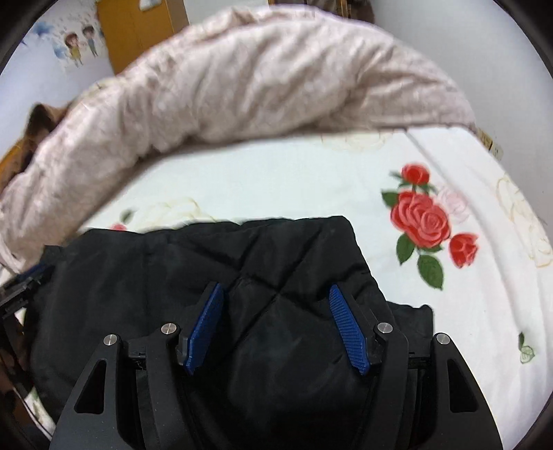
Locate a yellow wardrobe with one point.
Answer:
(137,31)

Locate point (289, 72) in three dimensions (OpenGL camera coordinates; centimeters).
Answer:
(2.5, 27.6, -29.4)

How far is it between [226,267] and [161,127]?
40.7 cm

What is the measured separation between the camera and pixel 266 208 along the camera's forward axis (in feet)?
0.944

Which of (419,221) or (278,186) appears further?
(278,186)

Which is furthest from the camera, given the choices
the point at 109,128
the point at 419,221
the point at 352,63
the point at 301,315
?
the point at 109,128

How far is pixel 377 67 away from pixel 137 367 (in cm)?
47.4

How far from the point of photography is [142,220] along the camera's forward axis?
12.63 inches

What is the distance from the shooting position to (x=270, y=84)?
30.8 cm

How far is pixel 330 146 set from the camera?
1.156ft

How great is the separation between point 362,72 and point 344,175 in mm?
210

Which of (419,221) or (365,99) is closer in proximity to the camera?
(419,221)

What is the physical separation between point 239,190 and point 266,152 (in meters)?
0.106

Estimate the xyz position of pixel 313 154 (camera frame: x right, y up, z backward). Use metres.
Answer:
(0.065, 0.132, -0.344)

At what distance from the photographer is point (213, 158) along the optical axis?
39.5 cm

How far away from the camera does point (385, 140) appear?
330 mm

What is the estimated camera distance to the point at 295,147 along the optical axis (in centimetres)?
36.7

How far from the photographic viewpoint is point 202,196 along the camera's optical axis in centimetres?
32.7
